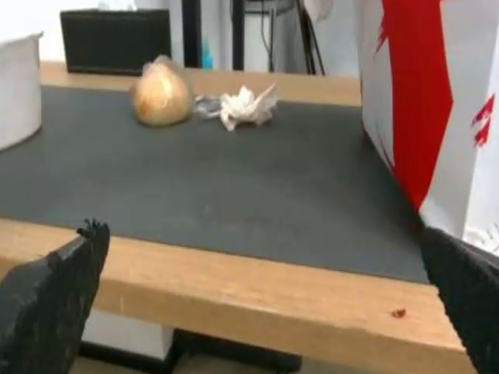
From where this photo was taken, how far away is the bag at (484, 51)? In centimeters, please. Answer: 21.7
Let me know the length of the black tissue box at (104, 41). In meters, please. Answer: 0.229
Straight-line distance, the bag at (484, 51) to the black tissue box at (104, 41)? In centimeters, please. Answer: 75.1
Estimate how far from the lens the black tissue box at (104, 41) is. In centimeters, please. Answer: 79.6
